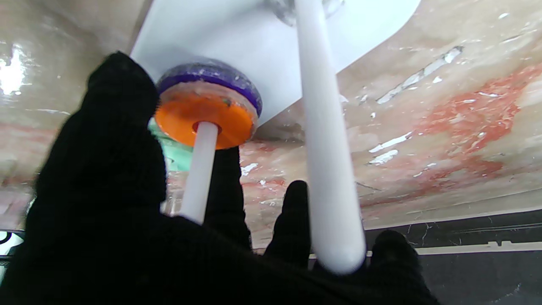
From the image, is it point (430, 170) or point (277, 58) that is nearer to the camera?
point (277, 58)

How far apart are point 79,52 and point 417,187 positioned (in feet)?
1.280

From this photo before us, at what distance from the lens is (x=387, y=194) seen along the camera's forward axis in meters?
0.356

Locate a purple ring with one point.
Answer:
[211,76]

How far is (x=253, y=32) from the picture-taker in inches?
4.25

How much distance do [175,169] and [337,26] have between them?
0.655 feet

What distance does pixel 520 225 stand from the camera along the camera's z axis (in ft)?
1.230

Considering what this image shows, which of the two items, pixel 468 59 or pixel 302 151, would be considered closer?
pixel 468 59

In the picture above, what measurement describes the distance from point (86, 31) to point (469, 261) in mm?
583

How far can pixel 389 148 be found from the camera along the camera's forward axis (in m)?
0.221

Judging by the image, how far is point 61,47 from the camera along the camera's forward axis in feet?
0.372

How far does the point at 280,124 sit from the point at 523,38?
0.475ft

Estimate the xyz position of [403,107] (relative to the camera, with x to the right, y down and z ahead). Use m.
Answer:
(0.095, -0.030, 0.167)

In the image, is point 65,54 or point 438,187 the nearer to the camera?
point 65,54

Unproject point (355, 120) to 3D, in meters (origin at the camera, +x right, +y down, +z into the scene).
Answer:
(0.064, -0.022, 0.180)

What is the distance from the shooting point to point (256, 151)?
0.708 feet

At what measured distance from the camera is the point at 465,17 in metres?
0.107

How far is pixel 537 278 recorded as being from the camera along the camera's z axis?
13.15 inches
